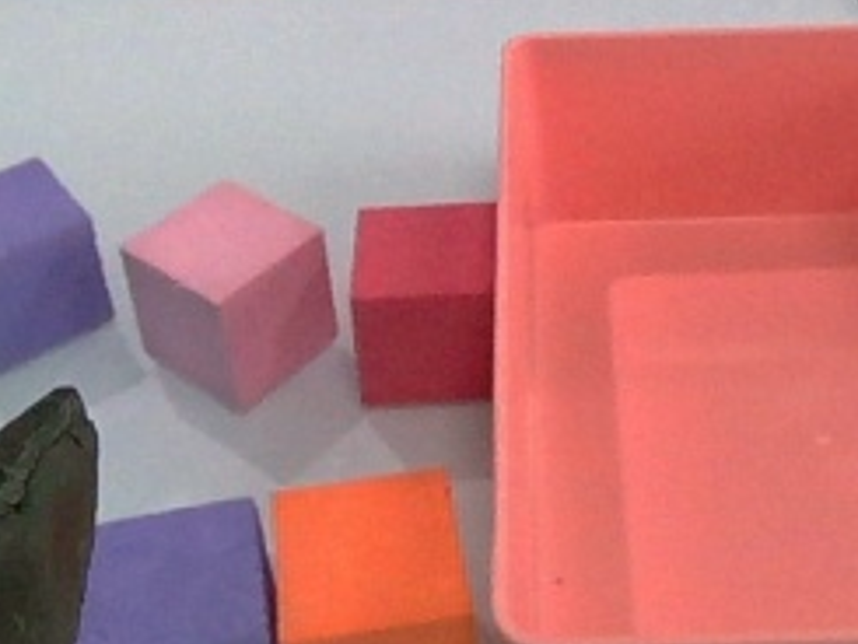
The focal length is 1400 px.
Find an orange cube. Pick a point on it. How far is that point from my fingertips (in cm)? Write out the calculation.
Where the fingertips would meet: pixel (667, 452), depth ≈ 10.0 cm
Orange cube: pixel (372, 593), depth ≈ 43.3 cm
Forward = object depth - fingertip depth = 43.3 - 10.0 = 33.3 cm
Right of the fingertips ≈ -6.5 cm
Down from the fingertips ≈ 11.9 cm
Distance = sqrt(forward^2 + right^2 + down^2) = sqrt(33.3^2 + (-6.5)^2 + 11.9^2) = 36.0 cm
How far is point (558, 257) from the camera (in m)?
0.665
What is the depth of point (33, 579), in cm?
8.8
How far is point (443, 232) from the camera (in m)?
0.592
